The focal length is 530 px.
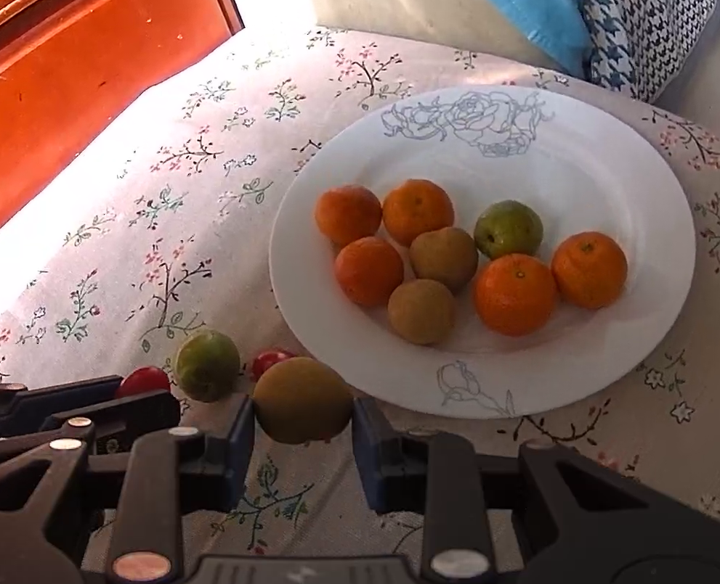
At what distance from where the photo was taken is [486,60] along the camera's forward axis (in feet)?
1.089

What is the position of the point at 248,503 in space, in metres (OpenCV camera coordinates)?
(-0.043, 0.084, 0.199)

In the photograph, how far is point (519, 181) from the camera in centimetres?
26.7

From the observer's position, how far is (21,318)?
298 millimetres

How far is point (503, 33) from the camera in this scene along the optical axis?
0.322 m

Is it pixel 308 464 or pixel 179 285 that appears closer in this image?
pixel 308 464

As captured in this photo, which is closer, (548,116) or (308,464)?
(308,464)

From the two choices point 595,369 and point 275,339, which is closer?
point 595,369

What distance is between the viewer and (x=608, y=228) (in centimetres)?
23.4

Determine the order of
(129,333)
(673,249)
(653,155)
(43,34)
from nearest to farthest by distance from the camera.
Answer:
1. (673,249)
2. (653,155)
3. (129,333)
4. (43,34)

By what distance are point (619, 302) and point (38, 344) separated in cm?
30.9

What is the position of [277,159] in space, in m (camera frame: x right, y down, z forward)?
(-0.051, -0.083, 0.329)

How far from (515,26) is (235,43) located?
263 millimetres

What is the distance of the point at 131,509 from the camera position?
0.066 metres

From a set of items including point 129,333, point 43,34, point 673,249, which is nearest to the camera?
point 673,249

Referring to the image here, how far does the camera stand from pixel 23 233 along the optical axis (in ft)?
1.175

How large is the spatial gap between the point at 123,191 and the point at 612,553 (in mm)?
377

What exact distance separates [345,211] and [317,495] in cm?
12.7

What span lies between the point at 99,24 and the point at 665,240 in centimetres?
43.2

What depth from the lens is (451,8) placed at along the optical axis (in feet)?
1.089

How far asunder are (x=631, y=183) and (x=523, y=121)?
7.3 centimetres

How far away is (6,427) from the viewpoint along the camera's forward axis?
151 mm

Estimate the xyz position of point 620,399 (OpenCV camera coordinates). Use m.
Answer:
(0.104, 0.042, 0.194)
